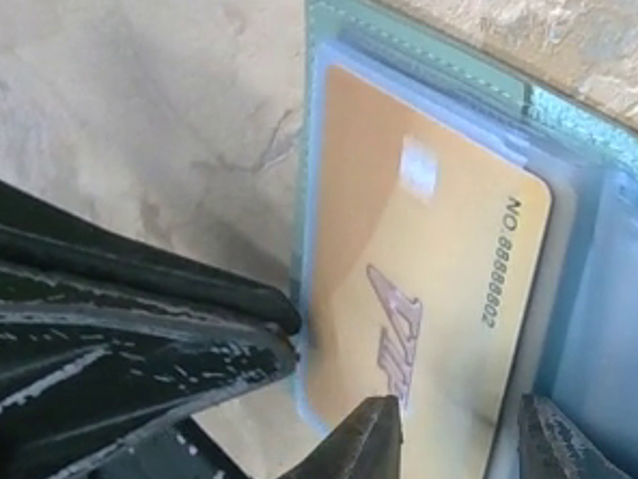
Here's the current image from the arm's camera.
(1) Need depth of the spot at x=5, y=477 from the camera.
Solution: Estimated at 19.2 cm.
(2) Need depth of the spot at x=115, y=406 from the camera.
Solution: Estimated at 18.8 cm.
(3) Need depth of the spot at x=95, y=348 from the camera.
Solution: Estimated at 17.7 cm.
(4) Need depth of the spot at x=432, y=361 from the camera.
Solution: Estimated at 15.8 cm.
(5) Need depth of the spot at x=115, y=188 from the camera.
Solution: Estimated at 30.1 cm.
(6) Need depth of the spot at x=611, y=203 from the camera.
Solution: Estimated at 12.2 cm.
